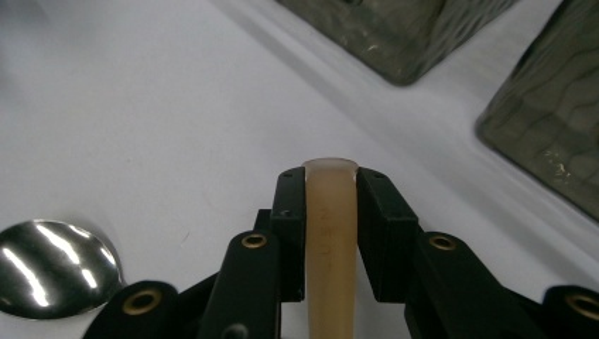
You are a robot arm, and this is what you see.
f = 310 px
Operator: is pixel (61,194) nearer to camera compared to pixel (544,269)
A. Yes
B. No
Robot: B. No
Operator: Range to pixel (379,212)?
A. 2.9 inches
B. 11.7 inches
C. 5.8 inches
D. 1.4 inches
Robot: A. 2.9 inches
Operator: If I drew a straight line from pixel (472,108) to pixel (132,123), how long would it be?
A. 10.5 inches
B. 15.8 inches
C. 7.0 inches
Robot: C. 7.0 inches
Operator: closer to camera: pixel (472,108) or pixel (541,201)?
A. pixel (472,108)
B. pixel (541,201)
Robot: B. pixel (541,201)
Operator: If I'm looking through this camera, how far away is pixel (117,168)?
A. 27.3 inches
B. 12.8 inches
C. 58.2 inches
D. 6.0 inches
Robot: D. 6.0 inches
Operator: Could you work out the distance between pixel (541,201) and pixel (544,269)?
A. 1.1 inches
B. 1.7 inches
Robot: A. 1.1 inches
